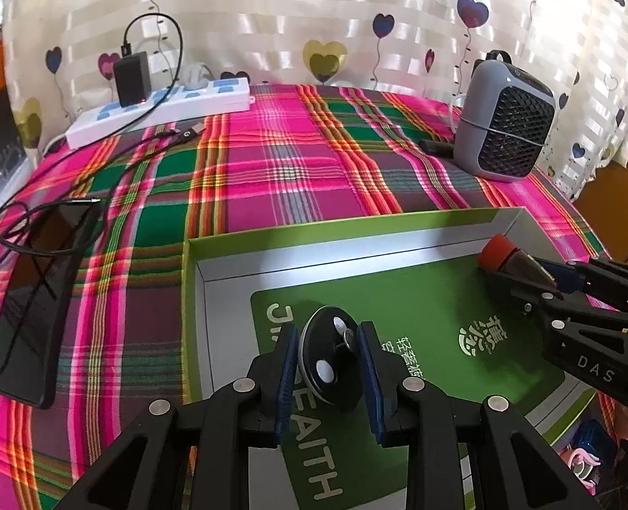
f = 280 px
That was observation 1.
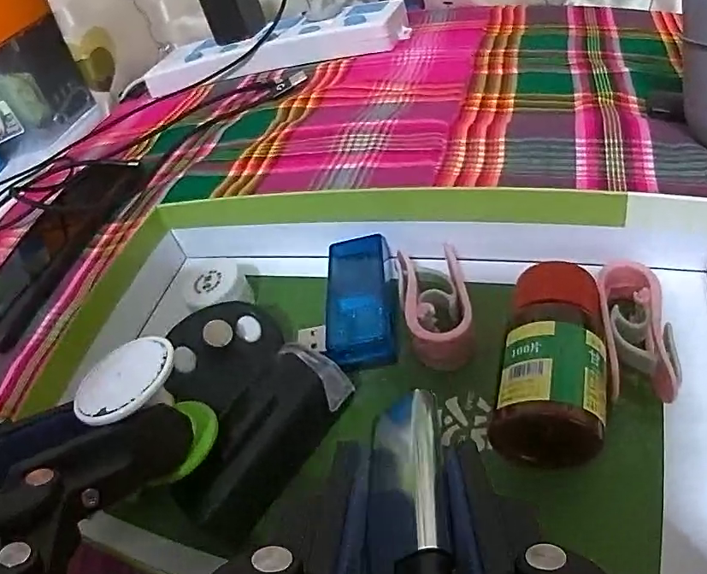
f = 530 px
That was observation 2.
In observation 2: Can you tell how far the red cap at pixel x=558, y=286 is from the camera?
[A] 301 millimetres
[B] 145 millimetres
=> [B] 145 millimetres
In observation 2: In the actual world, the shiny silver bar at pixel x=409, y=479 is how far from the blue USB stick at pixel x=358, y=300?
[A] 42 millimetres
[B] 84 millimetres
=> [B] 84 millimetres
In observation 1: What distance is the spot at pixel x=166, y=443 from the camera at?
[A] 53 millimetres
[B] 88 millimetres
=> [A] 53 millimetres
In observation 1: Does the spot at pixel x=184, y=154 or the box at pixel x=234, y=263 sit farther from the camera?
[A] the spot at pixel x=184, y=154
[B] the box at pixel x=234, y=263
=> [A] the spot at pixel x=184, y=154
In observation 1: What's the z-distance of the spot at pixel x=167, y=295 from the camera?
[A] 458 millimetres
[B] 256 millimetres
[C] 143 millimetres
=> [C] 143 millimetres
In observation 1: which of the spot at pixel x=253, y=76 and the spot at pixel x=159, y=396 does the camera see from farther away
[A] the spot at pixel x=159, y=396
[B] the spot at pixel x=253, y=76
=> [B] the spot at pixel x=253, y=76
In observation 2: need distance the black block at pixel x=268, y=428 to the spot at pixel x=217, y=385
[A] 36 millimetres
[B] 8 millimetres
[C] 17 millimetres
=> [A] 36 millimetres
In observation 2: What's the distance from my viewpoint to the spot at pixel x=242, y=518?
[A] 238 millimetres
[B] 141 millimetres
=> [B] 141 millimetres
